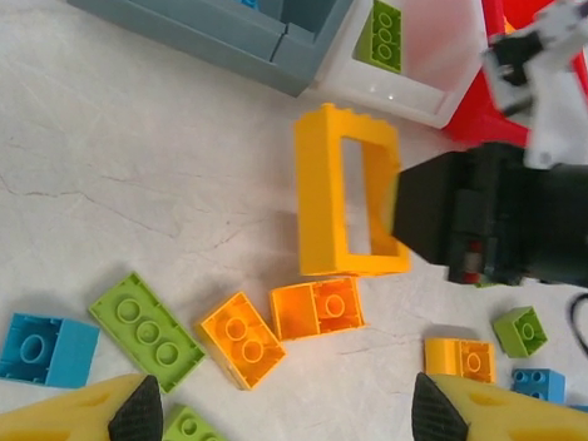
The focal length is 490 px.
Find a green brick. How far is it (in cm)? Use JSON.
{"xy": [133, 316], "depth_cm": 26.8}
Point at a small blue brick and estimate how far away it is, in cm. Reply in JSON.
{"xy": [543, 385], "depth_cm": 38.3}
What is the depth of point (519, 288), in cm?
43.8
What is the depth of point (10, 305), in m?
0.250
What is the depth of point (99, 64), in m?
0.306
